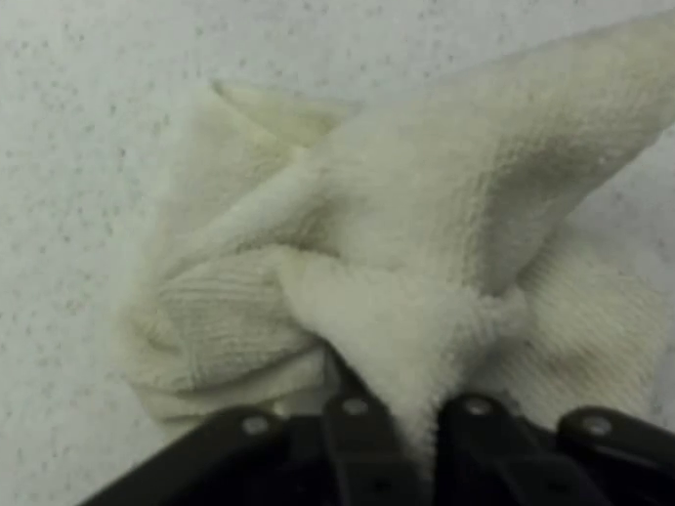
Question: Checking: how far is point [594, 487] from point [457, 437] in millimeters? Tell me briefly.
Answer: Around 25 millimetres.

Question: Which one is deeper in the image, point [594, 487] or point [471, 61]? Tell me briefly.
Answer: Point [471, 61] is deeper.

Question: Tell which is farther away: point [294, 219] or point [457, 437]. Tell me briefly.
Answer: Point [294, 219] is deeper.

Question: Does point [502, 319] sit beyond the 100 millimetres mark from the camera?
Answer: yes

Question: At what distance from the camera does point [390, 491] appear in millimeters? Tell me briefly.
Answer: It's about 97 millimetres away.

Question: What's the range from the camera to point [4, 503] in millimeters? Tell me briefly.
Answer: Roughly 201 millimetres from the viewpoint.

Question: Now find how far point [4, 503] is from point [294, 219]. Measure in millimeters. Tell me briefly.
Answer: Looks like 130 millimetres.

